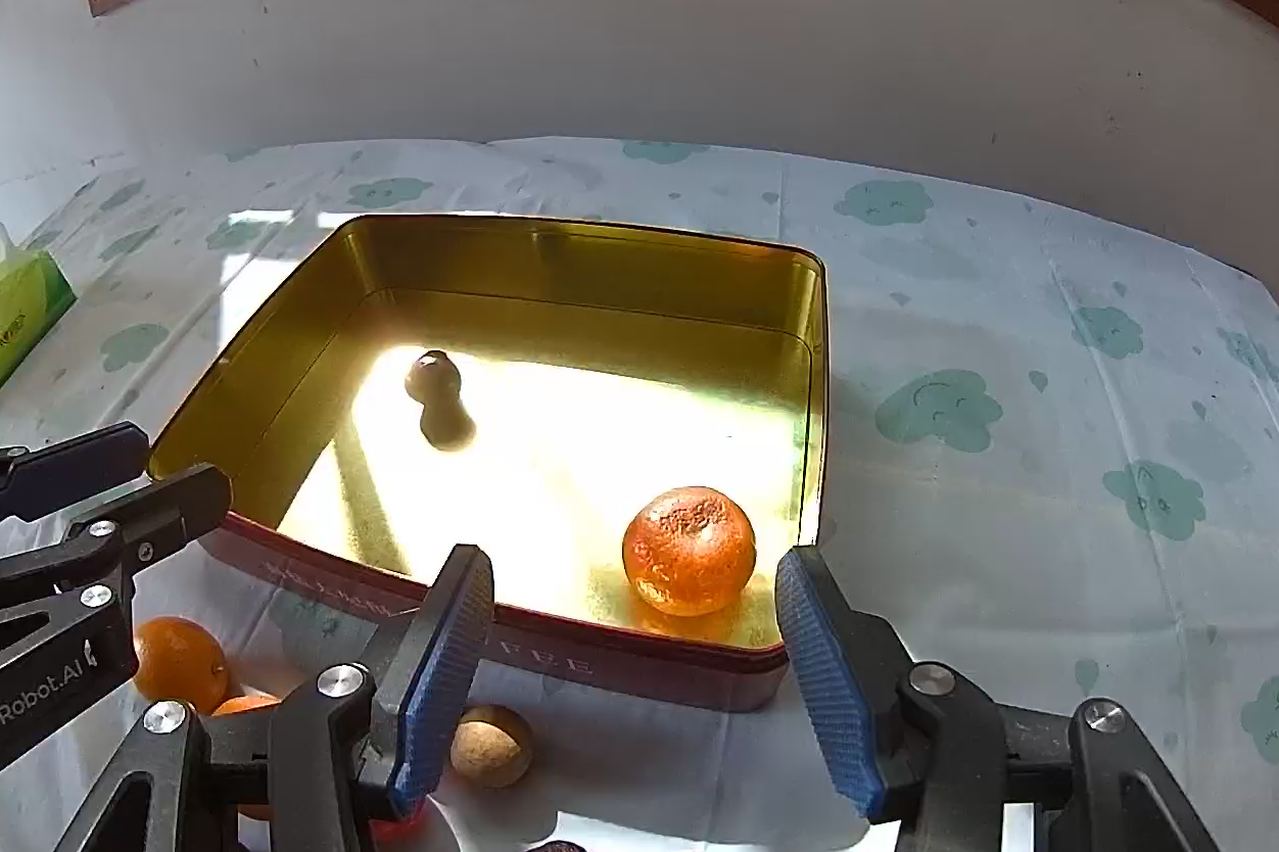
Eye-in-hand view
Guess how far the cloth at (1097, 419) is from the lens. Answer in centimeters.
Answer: Close to 24.6 centimeters.
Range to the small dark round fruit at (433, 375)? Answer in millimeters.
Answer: Somewhere near 256 millimeters.
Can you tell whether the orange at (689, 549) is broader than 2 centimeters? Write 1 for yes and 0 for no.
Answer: 1
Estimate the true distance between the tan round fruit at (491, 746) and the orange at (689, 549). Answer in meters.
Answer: Approximately 0.081 meters.
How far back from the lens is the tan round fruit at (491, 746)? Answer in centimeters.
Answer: 15.0 centimeters.
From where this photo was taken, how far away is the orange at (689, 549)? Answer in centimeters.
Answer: Approximately 18.1 centimeters.
